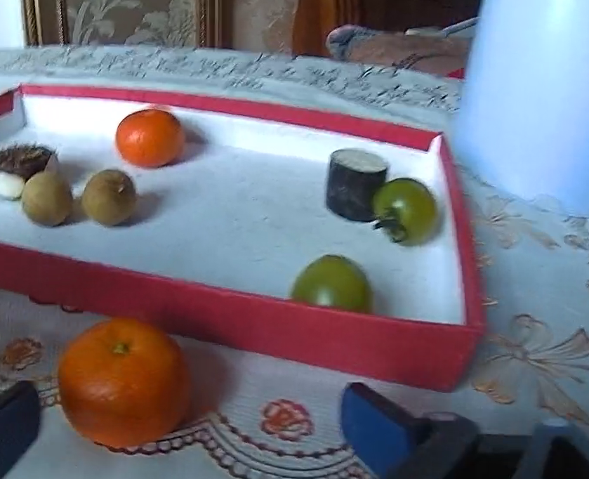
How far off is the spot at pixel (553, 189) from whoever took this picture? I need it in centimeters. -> Around 34.1 cm
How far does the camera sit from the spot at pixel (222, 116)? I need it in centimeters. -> Around 34.9 cm
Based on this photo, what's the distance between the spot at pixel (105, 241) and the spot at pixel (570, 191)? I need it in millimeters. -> Around 310 mm
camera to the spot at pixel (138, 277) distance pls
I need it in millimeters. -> Around 181 mm
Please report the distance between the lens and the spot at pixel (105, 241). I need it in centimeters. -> Around 25.1 cm
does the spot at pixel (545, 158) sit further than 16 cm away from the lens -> Yes
